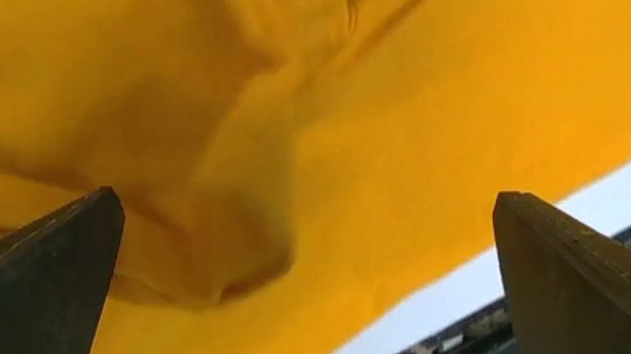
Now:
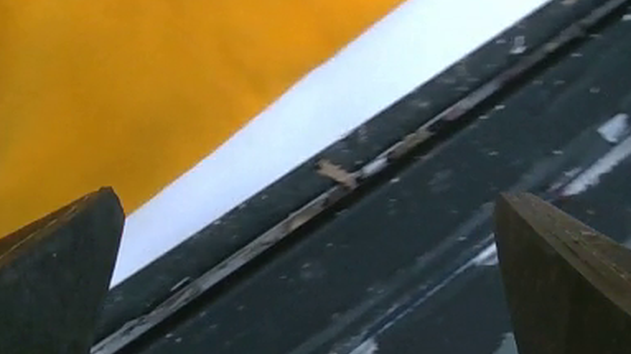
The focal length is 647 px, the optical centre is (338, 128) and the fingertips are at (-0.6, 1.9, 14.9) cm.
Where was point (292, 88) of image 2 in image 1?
[406, 300]
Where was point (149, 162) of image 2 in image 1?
out of view
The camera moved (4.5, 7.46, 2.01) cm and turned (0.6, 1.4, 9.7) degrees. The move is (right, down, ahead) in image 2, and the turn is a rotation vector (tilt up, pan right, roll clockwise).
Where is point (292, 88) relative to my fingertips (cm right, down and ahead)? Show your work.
Match in image 1: (406, 300)
Lens distortion: small
Corrected for the turn = (406, 300) rotated by (-0.6, -1.4, -9.7) degrees = (419, 294)
Parallax in y = 294 - 88 = 206 px
Pixels from centre = 294 - 128 = 166 px
Depth = (focal length * move down - pixels from centre * move ahead) / parallax = (647 * 7.46 - 166 * 2.01) / 206 = (4826.62 - 333.66) / 206 = 4492.96 / 206 = 21.8 cm
Right of the camera = (x - centre x) * depth / focal length = (292 - 338) * 21.8 / 647 = -1.5 cm
Down from the camera = (y - centre y) * depth / focal length = (88 - 128) * 21.8 / 647 = -1.3 cm
Offset = (right, down, depth) - fingertips = (-1.5, -1.3, 21.8) - (-0.6, 1.9, 14.9) = (-0.9, -3.2, 6.9) cm
If I closed now, would that point be between the fingertips? no
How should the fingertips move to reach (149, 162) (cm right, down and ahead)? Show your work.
Match in image 1: out of view, so can't triangulate
Depth by eye: about 20.1 cm
Right of the camera = (x - centre x) * depth / focal length = (149 - 338) * 20.1 / 647 = -5.9 cm
Down from the camera = (y - centre y) * depth / focal length = (162 - 128) * 20.1 / 647 = 1.1 cm
Offset = (right, down, depth) - fingertips = (-5.9, 1.1, 20.1) - (-0.6, 1.9, 14.9) = (-5.3, -0.8, 5.2) cm
If I closed now, would that point be between the fingertips? no
